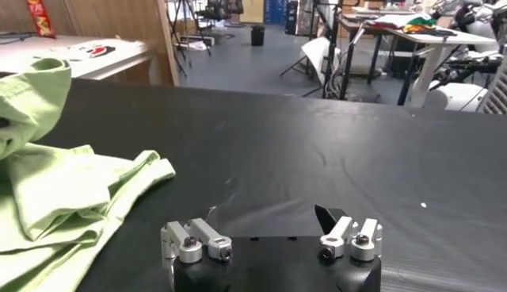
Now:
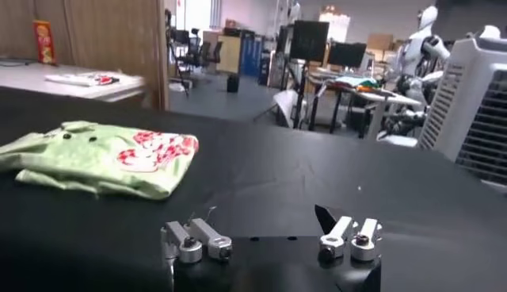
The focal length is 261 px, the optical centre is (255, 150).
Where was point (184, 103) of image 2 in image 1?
[207, 63]
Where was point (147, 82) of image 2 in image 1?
[152, 47]
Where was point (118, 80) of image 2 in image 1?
[114, 49]
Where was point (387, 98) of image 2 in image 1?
[446, 39]
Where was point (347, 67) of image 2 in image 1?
[389, 3]
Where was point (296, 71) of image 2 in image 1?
[327, 14]
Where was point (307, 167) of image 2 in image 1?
[340, 165]
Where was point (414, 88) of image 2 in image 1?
[481, 20]
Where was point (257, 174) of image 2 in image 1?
[265, 184]
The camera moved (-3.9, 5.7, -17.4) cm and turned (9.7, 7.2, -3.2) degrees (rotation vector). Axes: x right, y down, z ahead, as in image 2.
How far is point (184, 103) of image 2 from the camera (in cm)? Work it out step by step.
Match in image 1: (207, 63)
Lens distortion: small
With the camera's turn undone = (207, 63) rotated by (-9.7, -7.2, 3.2) degrees = (179, 105)
Parallax in x = 179 − 184 = -5 px, too small to triangulate
Depth by eye ≈ 410.1 cm
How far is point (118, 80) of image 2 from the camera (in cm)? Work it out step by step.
Match in image 1: (114, 49)
Lens distortion: small
With the camera's turn undone = (114, 49) rotated by (-9.7, -7.2, 3.2) degrees = (83, 83)
Parallax in x = 83 − 118 = -35 px
Pixels from centre = 83 − 255 = -172 px
Depth = (focal length × move right − pixels from centre × move ahead) ÷ parallax = (261 × (-3.9) − (-172) × (-17.4)) ÷ (-35) = (-1017.9 − 2992.8) ÷ (-35) = -4010.7 ÷ (-35) = 114.6 cm
